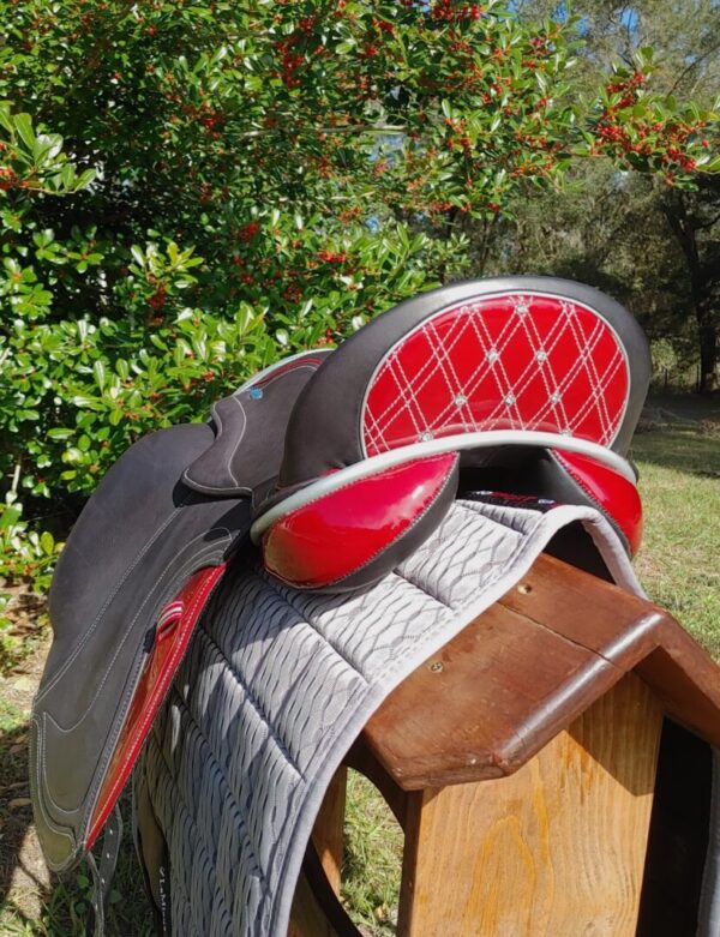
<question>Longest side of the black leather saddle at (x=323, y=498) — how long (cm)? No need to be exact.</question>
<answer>about 63 cm</answer>
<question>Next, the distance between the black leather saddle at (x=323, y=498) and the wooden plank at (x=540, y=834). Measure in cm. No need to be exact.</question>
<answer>about 35 cm</answer>
